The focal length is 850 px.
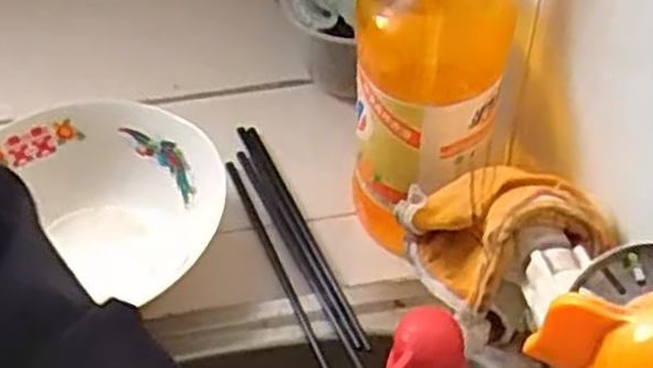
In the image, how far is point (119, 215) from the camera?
63.6 centimetres

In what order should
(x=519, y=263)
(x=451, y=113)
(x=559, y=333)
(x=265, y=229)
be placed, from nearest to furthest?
(x=559, y=333) → (x=519, y=263) → (x=451, y=113) → (x=265, y=229)

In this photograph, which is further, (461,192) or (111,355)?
(461,192)

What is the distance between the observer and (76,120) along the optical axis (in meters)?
0.640

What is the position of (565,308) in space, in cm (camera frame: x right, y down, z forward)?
(6.2, 3.2, 22.3)

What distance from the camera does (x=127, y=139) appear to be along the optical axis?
63.2cm

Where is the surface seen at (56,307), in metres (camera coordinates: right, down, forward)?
(-0.101, 0.046, 0.314)

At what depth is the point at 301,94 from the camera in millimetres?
735

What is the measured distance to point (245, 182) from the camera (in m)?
0.659

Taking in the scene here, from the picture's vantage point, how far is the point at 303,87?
0.744 meters

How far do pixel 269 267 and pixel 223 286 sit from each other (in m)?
0.036

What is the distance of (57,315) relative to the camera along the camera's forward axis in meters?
0.313

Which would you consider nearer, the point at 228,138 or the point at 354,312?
the point at 354,312

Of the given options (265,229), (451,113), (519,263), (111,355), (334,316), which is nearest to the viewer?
(111,355)

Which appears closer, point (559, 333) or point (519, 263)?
point (559, 333)

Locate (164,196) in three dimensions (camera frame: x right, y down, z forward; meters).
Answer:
(-0.120, 0.009, 0.624)

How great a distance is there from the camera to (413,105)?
0.509 m

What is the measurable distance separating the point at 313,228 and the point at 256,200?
5.0cm

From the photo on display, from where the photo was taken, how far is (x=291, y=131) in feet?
2.310

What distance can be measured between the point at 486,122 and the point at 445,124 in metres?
0.035

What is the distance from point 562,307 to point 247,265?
39.9 cm

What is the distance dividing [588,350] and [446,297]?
0.248 metres

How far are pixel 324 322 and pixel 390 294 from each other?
4.9 centimetres
